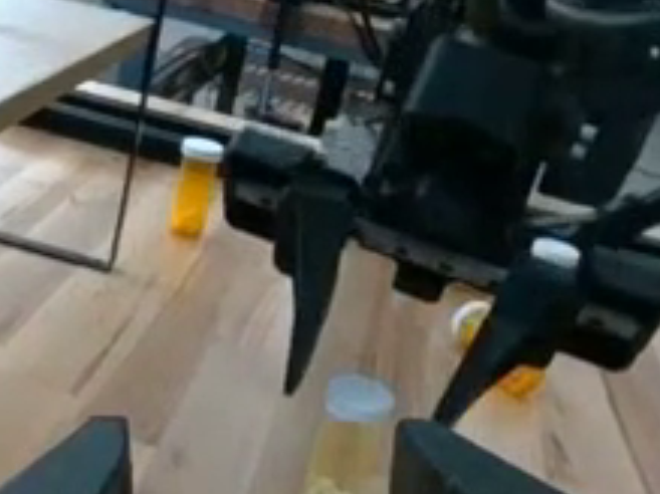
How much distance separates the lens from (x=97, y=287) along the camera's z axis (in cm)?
52.9

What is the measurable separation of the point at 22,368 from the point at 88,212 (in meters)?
0.209

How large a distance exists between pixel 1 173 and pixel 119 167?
9.4cm

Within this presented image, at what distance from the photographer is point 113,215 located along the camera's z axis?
63.3 cm

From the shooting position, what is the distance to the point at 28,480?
0.083 metres

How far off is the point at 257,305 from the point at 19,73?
242mm

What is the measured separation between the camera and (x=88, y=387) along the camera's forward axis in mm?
437

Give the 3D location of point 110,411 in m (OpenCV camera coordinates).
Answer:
(-0.098, 0.073, 0.423)

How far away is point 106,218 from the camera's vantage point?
2.049 feet

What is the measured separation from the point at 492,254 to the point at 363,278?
253 mm

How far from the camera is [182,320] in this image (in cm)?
52.1

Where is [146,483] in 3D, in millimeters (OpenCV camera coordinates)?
(-74, 95, 383)

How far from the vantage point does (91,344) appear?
1.550ft

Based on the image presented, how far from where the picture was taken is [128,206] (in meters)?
0.651

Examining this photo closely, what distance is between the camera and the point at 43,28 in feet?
1.414

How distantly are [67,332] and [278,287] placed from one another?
153mm

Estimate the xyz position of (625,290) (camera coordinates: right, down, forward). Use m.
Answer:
(0.112, 0.017, 0.397)

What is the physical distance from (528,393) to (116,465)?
480 millimetres
